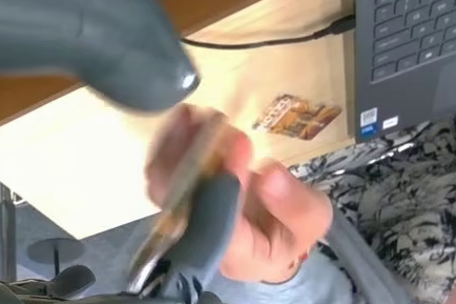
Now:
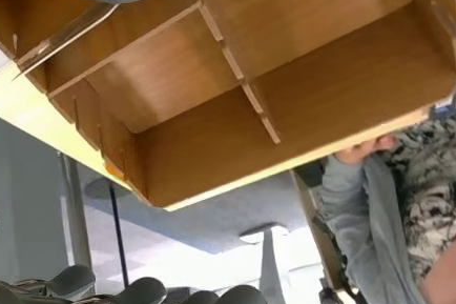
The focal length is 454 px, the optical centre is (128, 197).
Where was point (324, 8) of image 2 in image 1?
out of view
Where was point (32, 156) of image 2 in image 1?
out of view
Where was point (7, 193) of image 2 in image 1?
out of view
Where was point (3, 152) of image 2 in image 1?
out of view
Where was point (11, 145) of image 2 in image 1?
out of view
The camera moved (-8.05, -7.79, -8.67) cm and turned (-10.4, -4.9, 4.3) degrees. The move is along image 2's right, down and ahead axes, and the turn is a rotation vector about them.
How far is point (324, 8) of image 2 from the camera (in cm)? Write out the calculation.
Same point in image 1: out of view, so can't triangulate
Depth ≈ 25.8 cm
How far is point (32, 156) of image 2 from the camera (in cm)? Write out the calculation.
Same point in image 1: out of view, so can't triangulate
Depth ≈ 139.5 cm
